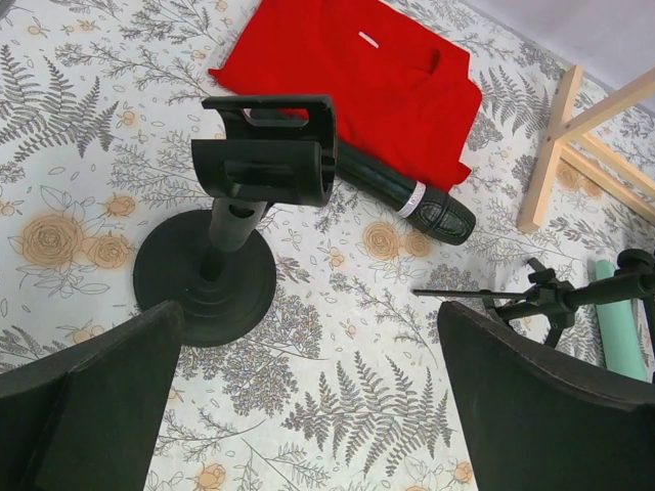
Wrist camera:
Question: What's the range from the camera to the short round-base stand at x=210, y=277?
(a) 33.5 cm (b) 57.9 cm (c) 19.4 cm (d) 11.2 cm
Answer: (a) 33.5 cm

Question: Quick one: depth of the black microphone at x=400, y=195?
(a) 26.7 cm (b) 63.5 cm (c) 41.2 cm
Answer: (c) 41.2 cm

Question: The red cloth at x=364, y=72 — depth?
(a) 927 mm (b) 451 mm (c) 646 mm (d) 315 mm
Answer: (b) 451 mm

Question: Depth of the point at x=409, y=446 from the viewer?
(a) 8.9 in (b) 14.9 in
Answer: (b) 14.9 in

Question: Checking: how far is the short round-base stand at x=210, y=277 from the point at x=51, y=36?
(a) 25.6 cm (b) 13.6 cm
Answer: (a) 25.6 cm

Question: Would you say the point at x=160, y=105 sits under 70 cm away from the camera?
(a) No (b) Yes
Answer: (b) Yes

